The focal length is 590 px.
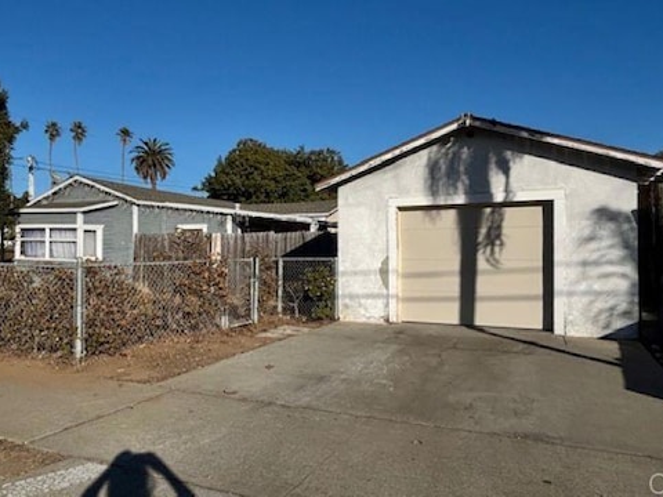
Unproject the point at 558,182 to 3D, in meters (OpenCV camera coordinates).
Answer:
(3.81, -1.10, 10.11)

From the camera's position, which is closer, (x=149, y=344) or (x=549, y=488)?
(x=549, y=488)

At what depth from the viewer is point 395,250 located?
11.4 metres

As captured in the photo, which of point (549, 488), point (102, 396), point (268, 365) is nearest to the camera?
point (549, 488)

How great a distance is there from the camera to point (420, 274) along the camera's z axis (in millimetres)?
11366

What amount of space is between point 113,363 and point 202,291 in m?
2.55

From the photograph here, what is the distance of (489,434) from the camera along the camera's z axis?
5069 millimetres

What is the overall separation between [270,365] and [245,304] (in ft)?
11.6

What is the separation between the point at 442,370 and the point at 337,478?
11.8 feet

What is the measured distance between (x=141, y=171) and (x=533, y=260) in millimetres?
55252

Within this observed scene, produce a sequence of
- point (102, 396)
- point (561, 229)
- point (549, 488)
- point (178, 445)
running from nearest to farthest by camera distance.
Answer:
point (549, 488), point (178, 445), point (102, 396), point (561, 229)

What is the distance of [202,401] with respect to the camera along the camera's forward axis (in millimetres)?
6007

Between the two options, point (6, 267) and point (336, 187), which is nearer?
point (6, 267)

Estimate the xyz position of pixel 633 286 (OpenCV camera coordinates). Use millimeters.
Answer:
(4788, 603, 9598)

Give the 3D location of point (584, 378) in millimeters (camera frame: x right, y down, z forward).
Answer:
(2956, 1525, 7034)

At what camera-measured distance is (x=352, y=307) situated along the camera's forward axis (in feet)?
38.5

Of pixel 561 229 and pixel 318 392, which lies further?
pixel 561 229

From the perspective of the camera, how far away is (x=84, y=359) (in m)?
7.43

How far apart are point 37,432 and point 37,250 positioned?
58.4 ft

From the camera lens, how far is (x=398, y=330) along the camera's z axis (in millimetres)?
10532

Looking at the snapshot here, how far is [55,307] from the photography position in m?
7.48

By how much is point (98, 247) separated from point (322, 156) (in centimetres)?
3417

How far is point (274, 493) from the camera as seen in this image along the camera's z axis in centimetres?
386
